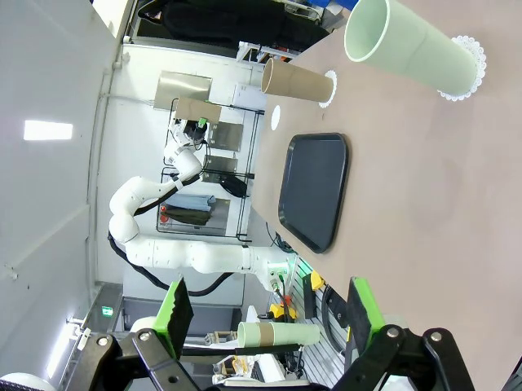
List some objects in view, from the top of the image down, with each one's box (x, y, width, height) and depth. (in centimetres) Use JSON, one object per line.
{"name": "light green cup", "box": [344, 0, 133, 96], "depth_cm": 22.9}
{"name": "white paper doily", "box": [439, 36, 47, 66], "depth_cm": 28.3}
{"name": "brown paper cup", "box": [262, 59, 72, 44], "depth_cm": 61.1}
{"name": "white paper doily", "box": [271, 105, 10, 25], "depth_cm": 107.6}
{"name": "black plastic tray", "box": [278, 134, 71, 119], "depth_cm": 70.7}
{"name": "black bag", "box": [219, 174, 28, 24], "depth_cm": 405.2}
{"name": "blue cloth", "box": [166, 194, 50, 18], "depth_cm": 409.6}
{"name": "green exit sign", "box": [102, 306, 11, 11], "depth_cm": 421.4}
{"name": "light green cup", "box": [237, 322, 23, 26], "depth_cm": 80.3}
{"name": "light green cup", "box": [272, 323, 49, 22], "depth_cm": 84.8}
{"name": "brown paper cup", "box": [258, 323, 16, 23], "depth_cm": 81.7}

